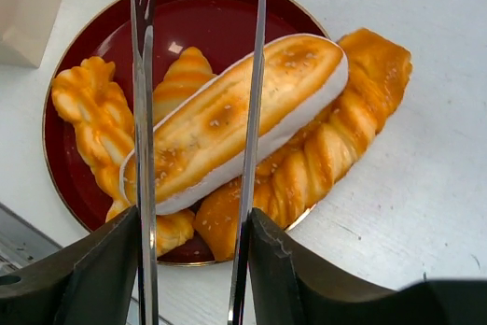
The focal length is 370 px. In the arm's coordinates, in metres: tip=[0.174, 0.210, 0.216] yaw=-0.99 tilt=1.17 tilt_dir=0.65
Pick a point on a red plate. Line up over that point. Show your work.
Red plate: at (205, 12)
Where the gripper would land: (230, 247)
Offset right in the picture: about -0.029 m
Offset up in the picture: about 0.258 m
Picture right, in the arm's axes = (cos(yaw), sin(yaw)) = (cos(-0.99), sin(-0.99)) = (0.549, -0.836)
Picture up, in the arm's axes = (-sin(yaw), cos(yaw)) = (0.836, 0.549)
Move = offset right * picture right + offset up * picture up = -0.029 * (0.549, -0.836) + 0.258 * (0.836, 0.549) = (0.200, 0.166) m
Target = tip + move = (0.174, 0.210) + (0.200, 0.166) = (0.374, 0.376) m
Length of the move = sqrt(0.200^2 + 0.166^2) = 0.260 m
Already lined up (within 0.02 m)? 0.260 >= 0.02, so no
